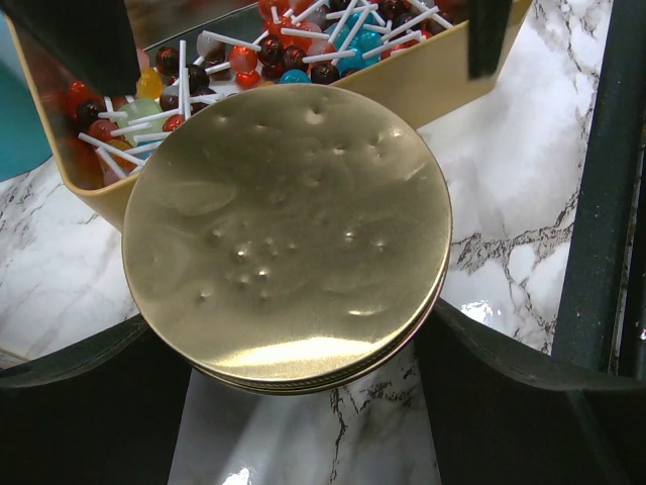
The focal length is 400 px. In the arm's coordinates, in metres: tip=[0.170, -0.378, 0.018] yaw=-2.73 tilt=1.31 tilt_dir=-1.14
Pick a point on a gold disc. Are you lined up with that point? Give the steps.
Gold disc: pixel (288, 222)
Where the gripper would land, going straight down: (308, 297)
Offset right in the picture ≈ 0.001 m
Offset up in the picture ≈ 0.000 m
Picture right, in the arm's axes = (cos(yaw), sin(yaw)) = (cos(-2.73), sin(-2.73)) = (-0.916, -0.400)
Picture up, in the arm's axes = (-sin(yaw), cos(yaw)) = (0.400, -0.916)
Move = offset right * picture right + offset up * picture up = 0.001 * (-0.916, -0.400) + 0.000 * (0.400, -0.916) = (-0.001, 0.000) m
Target = tip + move = (0.170, -0.378) + (-0.001, 0.000) = (0.169, -0.378) m
Length of the move = sqrt((-0.001)^2 + 0.000^2) = 0.001 m
Lined up (within 0.02 m)? 0.001 < 0.02, so yes
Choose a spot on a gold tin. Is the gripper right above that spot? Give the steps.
Gold tin: pixel (449, 86)
Where the gripper would land, going straight down: (308, 297)
Offset right in the picture ≈ 0.061 m
Offset up in the picture ≈ 0.090 m
Picture right, in the arm's axes = (cos(yaw), sin(yaw)) = (cos(-2.73), sin(-2.73)) = (-0.916, -0.400)
Picture up, in the arm's axes = (-sin(yaw), cos(yaw)) = (0.400, -0.916)
Move = offset right * picture right + offset up * picture up = 0.061 * (-0.916, -0.400) + 0.090 * (0.400, -0.916) = (-0.020, -0.107) m
Target = tip + move = (0.170, -0.378) + (-0.020, -0.107) = (0.150, -0.485) m
Length of the move = sqrt((-0.020)^2 + (-0.107)^2) = 0.109 m
Lined up (within 0.02 m)? 0.109 >= 0.02, so no
